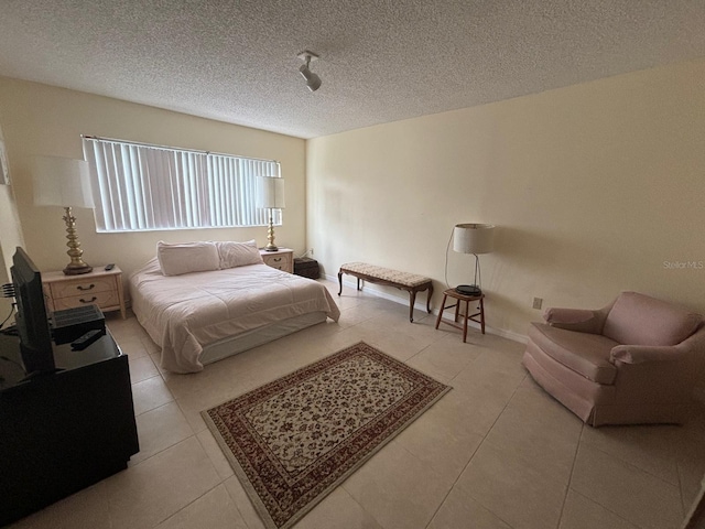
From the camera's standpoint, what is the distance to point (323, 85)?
2625 mm

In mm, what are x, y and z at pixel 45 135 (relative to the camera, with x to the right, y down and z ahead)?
(-3126, -1319, 2891)

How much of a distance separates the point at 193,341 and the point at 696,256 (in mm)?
3901

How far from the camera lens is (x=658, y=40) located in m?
1.76

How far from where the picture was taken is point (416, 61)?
2.12 m

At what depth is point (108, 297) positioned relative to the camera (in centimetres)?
310

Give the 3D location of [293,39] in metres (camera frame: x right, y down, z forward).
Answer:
(-0.39, -1.49, 1.87)

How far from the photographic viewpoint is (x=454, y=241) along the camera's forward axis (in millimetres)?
3045

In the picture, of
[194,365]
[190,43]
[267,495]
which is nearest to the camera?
[267,495]

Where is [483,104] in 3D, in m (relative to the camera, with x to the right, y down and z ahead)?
(1.37, -1.68, 2.97)

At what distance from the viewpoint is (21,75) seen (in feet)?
8.54

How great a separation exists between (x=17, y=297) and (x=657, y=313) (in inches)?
153

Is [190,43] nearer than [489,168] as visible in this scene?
Yes

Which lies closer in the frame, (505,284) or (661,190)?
(661,190)

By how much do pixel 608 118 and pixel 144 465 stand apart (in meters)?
4.04

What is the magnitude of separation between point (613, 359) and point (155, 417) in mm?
3042

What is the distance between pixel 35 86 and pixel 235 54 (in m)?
2.35

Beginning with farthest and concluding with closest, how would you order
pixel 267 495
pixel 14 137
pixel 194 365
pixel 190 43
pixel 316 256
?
pixel 316 256, pixel 14 137, pixel 194 365, pixel 190 43, pixel 267 495

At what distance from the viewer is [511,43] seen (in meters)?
1.85

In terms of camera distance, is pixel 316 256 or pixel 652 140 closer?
pixel 652 140

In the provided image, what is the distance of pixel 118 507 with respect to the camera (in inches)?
52.5

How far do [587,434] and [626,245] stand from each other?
1551 mm

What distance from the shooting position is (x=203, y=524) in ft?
4.19
